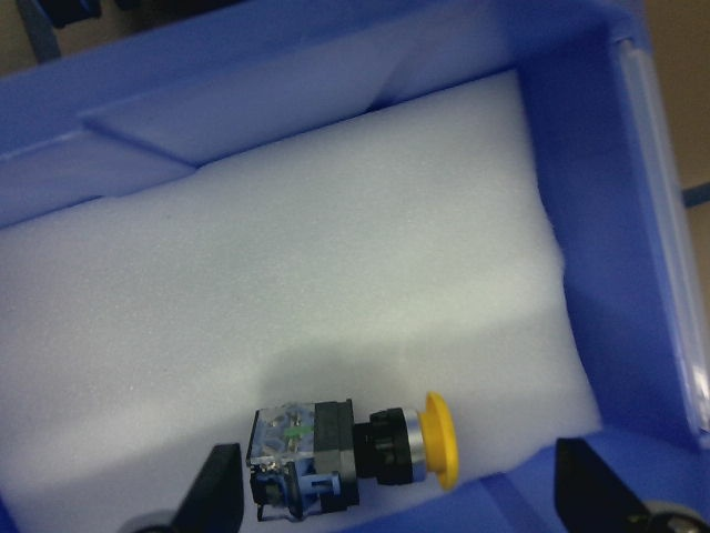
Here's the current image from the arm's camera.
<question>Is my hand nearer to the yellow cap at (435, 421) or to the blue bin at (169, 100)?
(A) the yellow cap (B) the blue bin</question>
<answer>A</answer>
